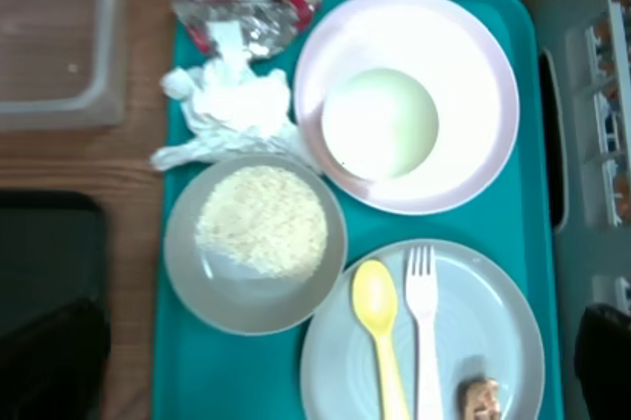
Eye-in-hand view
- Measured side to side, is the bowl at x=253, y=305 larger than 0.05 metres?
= yes
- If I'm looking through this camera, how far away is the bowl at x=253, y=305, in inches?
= 13.9
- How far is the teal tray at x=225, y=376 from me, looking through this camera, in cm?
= 35.6
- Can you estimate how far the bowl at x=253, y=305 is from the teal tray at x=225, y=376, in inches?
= 2.2
